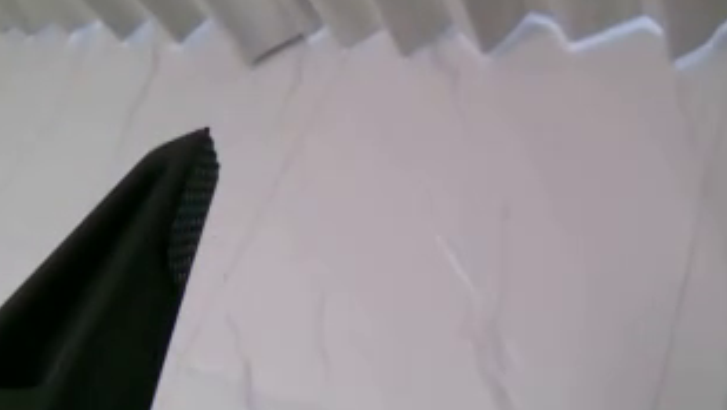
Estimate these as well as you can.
Question: Quick one: depth of the spot at pixel <144, 29>?
[1] 13.9 feet
[2] 29.9 feet
[3] 6.5 feet
[4] 3.0 feet
Answer: [3] 6.5 feet

Question: Work out how far the spot at pixel <403, 88> is from the camera's viewpoint.
[1] 4.9 feet
[2] 10.3 feet
[3] 21.5 feet
Answer: [1] 4.9 feet

Question: Is the spot at pixel <321, 345> in front of the spot at pixel <309, 10>, as seen from the camera?
[1] Yes
[2] No
Answer: [1] Yes

Question: Less than 3 feet between the lens and the spot at pixel <443, 208>?
[1] Yes
[2] No
Answer: [2] No

Question: Checking: how far is the spot at pixel <231, 338> from my camera right now?
[1] 6.3 feet
[2] 3.1 feet
[3] 9.1 feet
[4] 4.4 feet
Answer: [4] 4.4 feet

Question: Given 7 feet, is the spot at pixel <474, 128> nearer the camera than that?
[1] Yes
[2] No
Answer: [1] Yes

Question: Estimate, in the real 3D scene, the distance from the spot at pixel <443, 208> to the spot at pixel <474, 128>.
[1] 0.3 feet
[2] 0.6 feet
[3] 1.0 feet
Answer: [2] 0.6 feet

